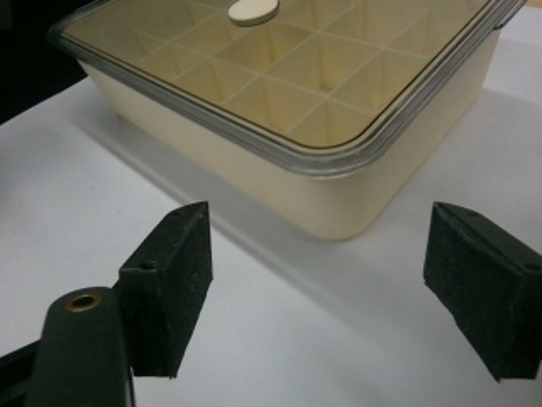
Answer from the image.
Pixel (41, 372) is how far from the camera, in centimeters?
About 5.2 centimeters.
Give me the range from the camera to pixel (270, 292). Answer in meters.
About 0.200 meters.
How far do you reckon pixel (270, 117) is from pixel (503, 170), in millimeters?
About 157 millimeters.
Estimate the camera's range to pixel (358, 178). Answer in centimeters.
About 16.7 centimeters.
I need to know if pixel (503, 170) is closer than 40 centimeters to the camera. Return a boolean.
True
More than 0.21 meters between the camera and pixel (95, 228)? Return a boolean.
True
